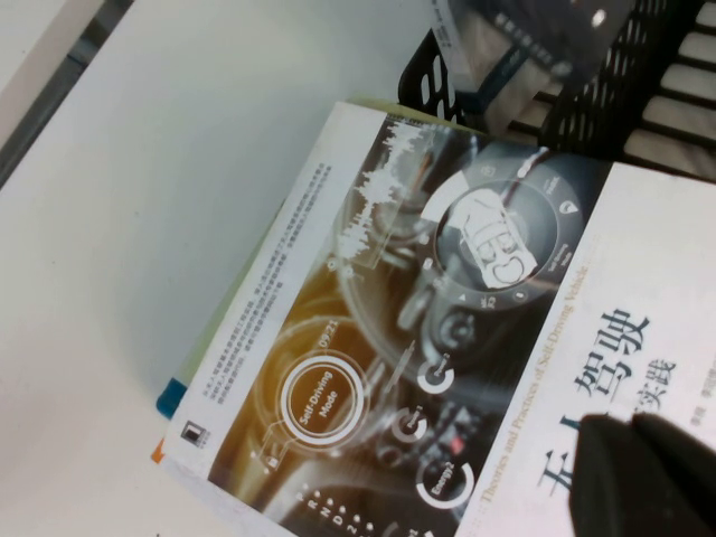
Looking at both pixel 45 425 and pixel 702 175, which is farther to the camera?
pixel 45 425

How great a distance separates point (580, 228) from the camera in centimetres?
27.4

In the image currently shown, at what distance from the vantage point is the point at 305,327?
0.305 m

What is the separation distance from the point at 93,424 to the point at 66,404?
0.029 m

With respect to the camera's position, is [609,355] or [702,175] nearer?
[609,355]

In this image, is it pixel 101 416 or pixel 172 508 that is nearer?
pixel 172 508

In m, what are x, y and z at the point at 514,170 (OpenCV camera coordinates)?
(0.069, -0.049, 0.295)

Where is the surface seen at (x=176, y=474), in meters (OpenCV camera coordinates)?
(-0.082, 0.088, 0.312)

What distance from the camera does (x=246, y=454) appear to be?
0.294 meters

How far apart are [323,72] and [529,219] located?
0.264m

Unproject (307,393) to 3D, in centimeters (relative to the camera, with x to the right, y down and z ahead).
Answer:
(-2.1, 4.8, 29.3)

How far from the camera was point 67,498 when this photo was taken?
1.456ft

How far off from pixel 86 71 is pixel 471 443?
0.492 m

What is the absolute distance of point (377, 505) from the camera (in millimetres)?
264

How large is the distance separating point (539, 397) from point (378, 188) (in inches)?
4.80

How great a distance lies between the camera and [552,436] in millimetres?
250

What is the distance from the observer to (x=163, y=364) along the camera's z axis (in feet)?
1.484

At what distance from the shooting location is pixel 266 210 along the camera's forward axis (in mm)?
471

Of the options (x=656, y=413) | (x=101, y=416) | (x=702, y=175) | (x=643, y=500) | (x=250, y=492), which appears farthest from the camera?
(x=101, y=416)

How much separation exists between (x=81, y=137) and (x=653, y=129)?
0.431 meters

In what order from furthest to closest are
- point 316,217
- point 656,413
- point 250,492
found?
point 316,217 → point 250,492 → point 656,413

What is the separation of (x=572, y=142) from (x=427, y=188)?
0.098m

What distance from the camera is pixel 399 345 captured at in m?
0.285
